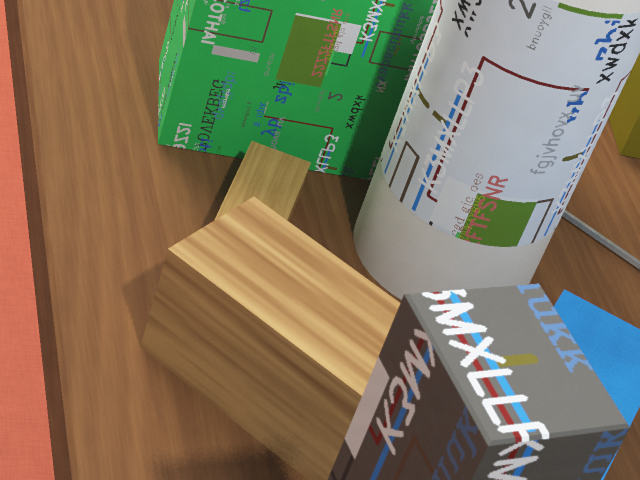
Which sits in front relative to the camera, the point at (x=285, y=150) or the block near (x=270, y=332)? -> the block near (x=270, y=332)
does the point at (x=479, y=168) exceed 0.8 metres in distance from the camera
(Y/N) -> N
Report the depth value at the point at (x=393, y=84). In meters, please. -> 0.688 metres
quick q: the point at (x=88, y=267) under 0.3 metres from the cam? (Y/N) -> N
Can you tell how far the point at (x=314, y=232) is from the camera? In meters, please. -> 0.686 metres
